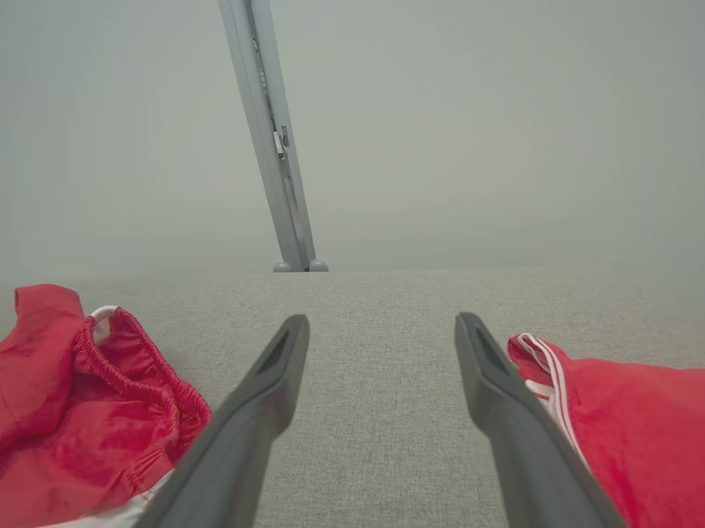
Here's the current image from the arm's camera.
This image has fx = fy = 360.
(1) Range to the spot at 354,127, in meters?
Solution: About 0.641 m from the camera.
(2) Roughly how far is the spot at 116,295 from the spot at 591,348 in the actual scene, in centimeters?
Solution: approx 52.1 cm
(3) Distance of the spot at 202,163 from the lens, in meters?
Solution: Approximately 0.713 m.
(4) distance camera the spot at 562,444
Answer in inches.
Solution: The camera is 2.4 in from the spot at 562,444.
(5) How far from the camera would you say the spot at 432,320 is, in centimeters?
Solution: The spot at 432,320 sits about 33.7 cm away.
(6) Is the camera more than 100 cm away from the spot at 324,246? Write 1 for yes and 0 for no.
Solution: 0
